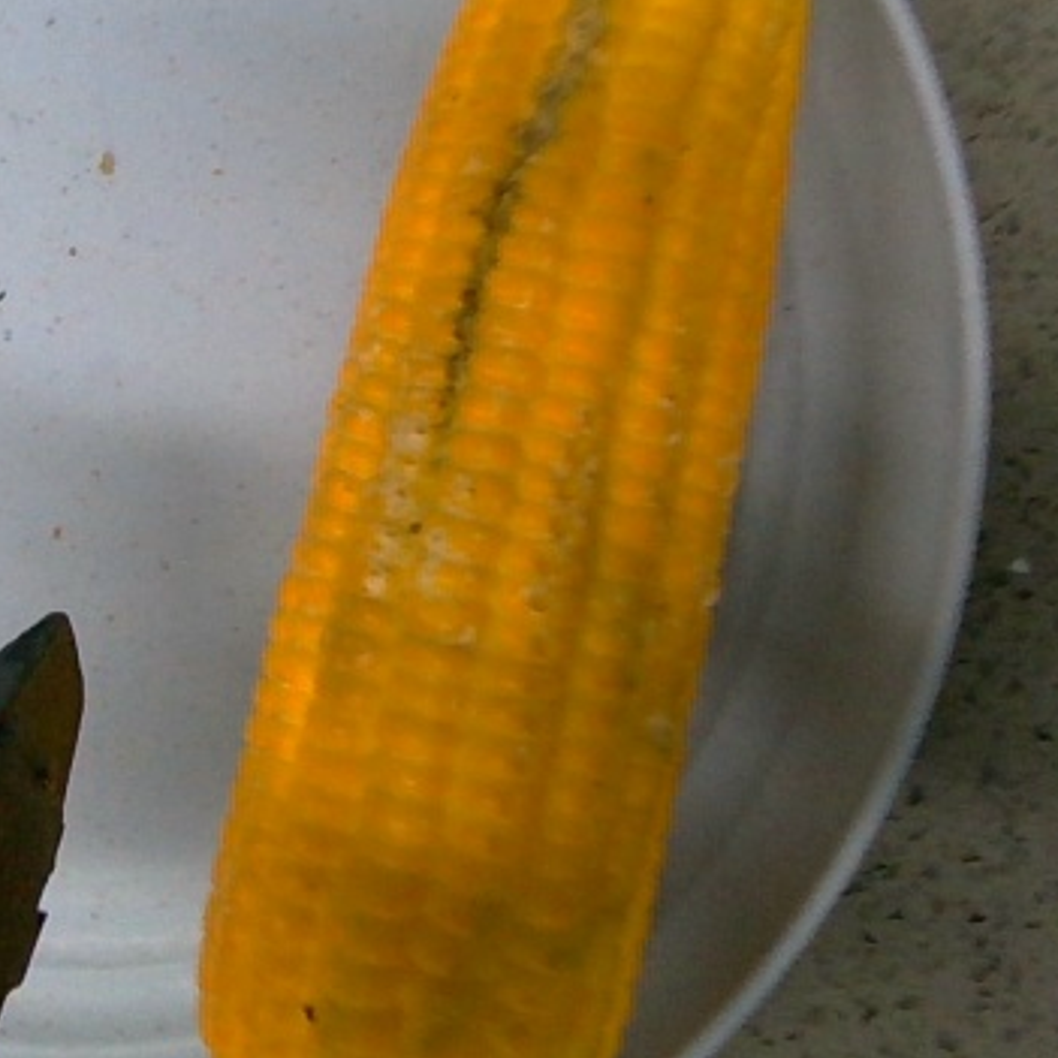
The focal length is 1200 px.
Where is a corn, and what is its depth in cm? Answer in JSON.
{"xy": [429, 917], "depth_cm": 11.4}
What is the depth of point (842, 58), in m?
0.146
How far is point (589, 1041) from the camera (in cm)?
11.8
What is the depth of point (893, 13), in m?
0.142
